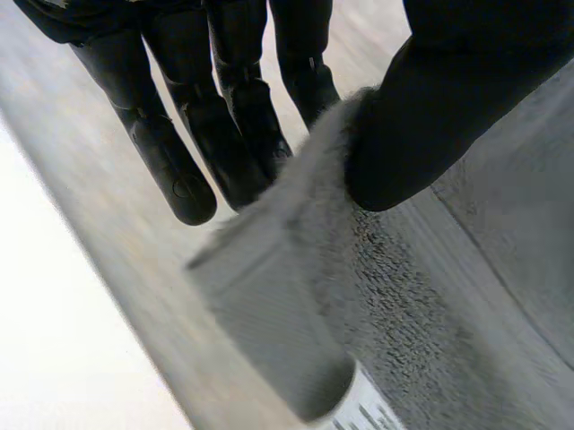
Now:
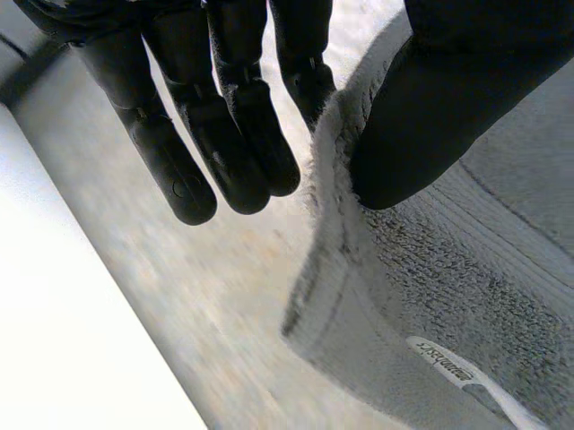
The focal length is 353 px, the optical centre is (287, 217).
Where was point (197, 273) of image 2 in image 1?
[82, 95]
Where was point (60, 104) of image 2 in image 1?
out of view
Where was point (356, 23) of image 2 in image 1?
out of view
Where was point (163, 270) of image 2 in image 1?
[43, 85]
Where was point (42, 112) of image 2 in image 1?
out of view
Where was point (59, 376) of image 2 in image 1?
out of view
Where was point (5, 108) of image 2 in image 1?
out of view
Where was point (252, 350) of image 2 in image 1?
[129, 176]
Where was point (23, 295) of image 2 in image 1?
out of view
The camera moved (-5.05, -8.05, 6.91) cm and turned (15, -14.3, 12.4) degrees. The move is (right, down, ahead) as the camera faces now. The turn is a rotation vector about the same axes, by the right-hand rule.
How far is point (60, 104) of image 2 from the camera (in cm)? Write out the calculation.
Match in image 1: out of view, so can't triangulate
Estimated depth ≈ 104.3 cm
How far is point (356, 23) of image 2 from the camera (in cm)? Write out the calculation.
Match in image 1: out of view, so can't triangulate
Estimated depth ≈ 74.8 cm
